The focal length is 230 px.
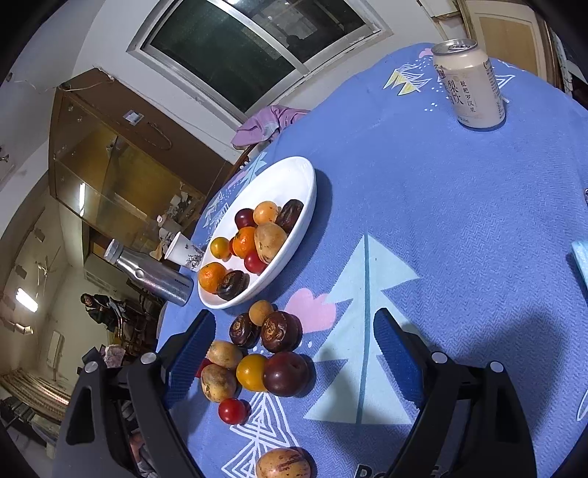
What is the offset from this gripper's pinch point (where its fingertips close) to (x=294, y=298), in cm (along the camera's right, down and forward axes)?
(-0.2, 1.3, 10.3)

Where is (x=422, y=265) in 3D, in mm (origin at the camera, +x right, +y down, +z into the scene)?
(96, 11, 151)

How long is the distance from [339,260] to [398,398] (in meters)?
0.14

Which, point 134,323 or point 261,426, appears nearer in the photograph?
point 261,426

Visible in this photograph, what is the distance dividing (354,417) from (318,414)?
0.03 meters

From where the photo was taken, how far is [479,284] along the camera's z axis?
0.364 feet

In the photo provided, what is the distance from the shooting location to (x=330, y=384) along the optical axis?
15.3 centimetres

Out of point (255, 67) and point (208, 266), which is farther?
point (255, 67)

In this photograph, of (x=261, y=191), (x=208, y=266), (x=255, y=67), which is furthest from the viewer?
(x=255, y=67)

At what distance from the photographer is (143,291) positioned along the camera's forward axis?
5.788 ft

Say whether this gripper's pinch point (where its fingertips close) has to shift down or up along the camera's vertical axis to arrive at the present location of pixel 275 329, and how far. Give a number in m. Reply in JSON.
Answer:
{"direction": "down", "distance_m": 0.035}

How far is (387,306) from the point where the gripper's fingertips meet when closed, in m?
0.07

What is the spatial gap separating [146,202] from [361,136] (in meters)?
1.72

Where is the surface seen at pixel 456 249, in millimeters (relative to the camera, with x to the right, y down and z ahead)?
(118, -1, 135)

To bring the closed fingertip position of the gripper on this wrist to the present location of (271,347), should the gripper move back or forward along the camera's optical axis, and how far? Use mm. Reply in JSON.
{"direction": "forward", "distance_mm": 64}

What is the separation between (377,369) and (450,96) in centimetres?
26.0

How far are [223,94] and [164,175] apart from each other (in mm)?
697

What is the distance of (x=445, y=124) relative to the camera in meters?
0.19

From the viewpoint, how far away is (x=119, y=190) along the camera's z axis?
4.073 feet

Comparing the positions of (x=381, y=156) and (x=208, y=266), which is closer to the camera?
(x=381, y=156)

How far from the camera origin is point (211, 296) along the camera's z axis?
313 mm

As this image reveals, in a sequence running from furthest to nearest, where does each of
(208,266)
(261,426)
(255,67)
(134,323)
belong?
(134,323)
(255,67)
(208,266)
(261,426)

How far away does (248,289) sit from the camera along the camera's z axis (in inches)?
8.94

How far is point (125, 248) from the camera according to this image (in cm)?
38.1

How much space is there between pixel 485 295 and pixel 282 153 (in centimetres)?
45.5

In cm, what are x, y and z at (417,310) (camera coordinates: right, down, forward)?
(8.5, 4.2, 13.7)

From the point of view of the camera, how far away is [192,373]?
0.08 metres
